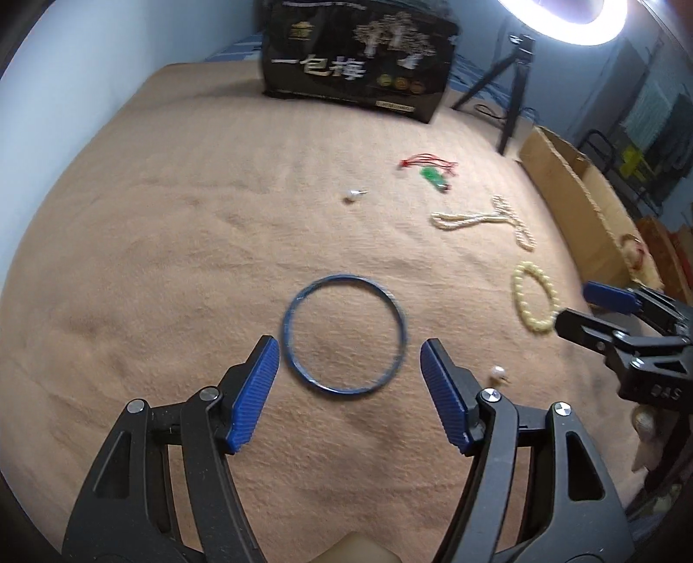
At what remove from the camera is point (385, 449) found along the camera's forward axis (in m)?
0.115

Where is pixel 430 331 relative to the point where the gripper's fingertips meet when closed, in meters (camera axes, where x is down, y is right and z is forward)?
(0.000, 0.050, 0.022)

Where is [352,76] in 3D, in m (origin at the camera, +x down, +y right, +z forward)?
(-0.237, 0.006, 0.259)

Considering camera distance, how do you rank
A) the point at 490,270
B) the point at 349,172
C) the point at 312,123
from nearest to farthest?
the point at 490,270 < the point at 349,172 < the point at 312,123

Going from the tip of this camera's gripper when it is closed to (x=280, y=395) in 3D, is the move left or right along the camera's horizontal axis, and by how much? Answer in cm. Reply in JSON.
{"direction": "left", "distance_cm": 3.4}

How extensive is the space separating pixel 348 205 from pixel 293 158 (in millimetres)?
71

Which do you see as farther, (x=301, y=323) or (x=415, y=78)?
(x=415, y=78)

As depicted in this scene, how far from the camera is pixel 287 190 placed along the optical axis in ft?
0.632

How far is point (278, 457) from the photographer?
0.106 meters

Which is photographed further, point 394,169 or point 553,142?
point 553,142

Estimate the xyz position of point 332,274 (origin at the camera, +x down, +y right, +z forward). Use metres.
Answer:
(0.001, -0.009, 0.162)

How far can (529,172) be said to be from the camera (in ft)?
0.935

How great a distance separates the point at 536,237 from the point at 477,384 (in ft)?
0.712

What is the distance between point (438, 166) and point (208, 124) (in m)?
0.251

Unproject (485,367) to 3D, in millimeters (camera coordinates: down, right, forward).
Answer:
(60, 87, 145)

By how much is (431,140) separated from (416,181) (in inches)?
3.85

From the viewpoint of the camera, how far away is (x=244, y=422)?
70mm

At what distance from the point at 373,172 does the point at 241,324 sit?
0.164m

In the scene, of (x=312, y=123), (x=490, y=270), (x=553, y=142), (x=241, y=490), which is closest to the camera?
(x=241, y=490)

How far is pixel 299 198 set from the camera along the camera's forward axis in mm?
190

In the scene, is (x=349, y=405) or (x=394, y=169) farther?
(x=394, y=169)

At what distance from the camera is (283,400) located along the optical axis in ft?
0.398

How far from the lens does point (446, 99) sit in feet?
1.261

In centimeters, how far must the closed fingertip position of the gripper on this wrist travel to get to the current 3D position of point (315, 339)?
2.0

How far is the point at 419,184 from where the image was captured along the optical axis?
0.733 ft

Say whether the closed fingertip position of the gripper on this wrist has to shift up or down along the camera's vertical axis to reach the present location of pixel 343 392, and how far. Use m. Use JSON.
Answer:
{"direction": "down", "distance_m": 0.026}

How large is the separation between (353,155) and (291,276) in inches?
5.44
